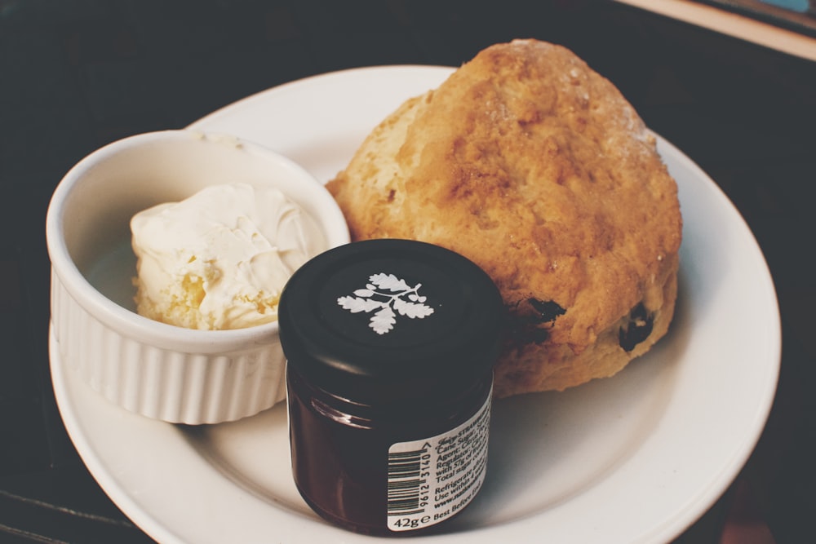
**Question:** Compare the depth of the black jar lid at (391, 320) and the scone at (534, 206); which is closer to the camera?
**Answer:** That's the black jar lid.

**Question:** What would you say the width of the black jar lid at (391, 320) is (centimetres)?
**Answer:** About 4.3cm, judging by the image.

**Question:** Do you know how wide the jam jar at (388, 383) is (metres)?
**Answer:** 0.040m

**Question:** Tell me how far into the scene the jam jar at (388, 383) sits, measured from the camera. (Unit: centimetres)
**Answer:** Around 22.4cm.

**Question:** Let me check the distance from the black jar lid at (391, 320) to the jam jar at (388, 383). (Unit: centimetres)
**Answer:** Best guess: 1.4cm.

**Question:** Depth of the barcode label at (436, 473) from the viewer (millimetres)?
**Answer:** About 239mm.

